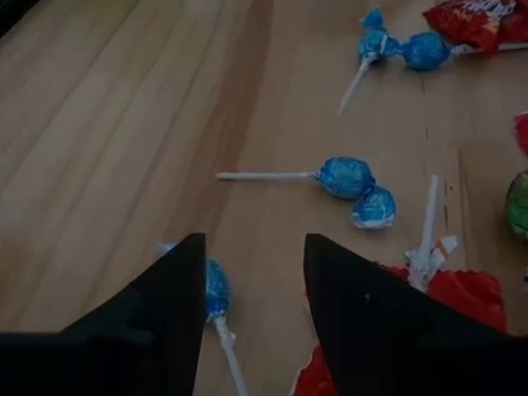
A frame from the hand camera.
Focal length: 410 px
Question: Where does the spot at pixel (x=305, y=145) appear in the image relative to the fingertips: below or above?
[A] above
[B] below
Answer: A

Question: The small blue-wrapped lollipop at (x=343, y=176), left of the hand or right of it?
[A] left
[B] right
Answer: B

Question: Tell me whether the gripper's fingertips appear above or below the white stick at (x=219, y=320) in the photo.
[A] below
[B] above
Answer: B

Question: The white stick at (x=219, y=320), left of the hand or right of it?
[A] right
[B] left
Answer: B

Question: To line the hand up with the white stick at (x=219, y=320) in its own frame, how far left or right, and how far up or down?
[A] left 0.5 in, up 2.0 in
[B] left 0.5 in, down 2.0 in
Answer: B

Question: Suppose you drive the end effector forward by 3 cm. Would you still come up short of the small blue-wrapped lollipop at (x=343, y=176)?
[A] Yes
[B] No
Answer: A

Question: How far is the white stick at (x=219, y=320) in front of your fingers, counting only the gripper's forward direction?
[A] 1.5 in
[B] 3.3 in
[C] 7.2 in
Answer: A

